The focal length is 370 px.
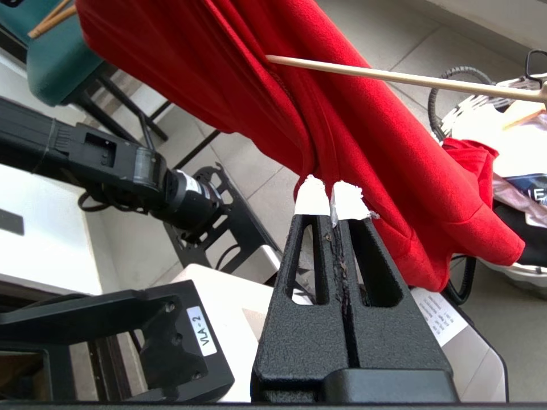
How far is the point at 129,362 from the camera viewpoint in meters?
1.297

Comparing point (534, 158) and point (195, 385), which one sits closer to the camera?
point (195, 385)

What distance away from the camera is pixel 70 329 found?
259mm

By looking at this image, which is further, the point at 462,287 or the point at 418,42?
the point at 418,42

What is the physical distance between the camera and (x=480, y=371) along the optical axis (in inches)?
21.42

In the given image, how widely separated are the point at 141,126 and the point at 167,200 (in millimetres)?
986

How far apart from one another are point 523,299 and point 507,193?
34.5cm

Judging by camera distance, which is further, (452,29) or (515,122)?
(452,29)

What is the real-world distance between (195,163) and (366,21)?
848 mm

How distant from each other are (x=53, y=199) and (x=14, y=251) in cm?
39.2

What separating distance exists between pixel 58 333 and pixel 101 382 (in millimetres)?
1182

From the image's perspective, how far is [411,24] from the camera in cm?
121.8

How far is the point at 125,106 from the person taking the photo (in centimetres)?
155.9

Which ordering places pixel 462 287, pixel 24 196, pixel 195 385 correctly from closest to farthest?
pixel 195 385, pixel 462 287, pixel 24 196

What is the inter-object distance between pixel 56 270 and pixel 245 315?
118.5cm

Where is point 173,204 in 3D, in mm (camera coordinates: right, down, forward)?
(-155, -2, 590)

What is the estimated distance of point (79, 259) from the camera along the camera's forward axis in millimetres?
1412

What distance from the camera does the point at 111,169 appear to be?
0.491 m

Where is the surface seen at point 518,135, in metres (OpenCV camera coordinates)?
(0.405, -0.115, 0.581)

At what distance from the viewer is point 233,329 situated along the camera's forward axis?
294 millimetres

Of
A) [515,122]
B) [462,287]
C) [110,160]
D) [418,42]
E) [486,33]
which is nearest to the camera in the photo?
[110,160]

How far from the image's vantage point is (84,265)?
1406mm

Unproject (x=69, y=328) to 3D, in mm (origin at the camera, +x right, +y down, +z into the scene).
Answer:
(-137, 83, 258)
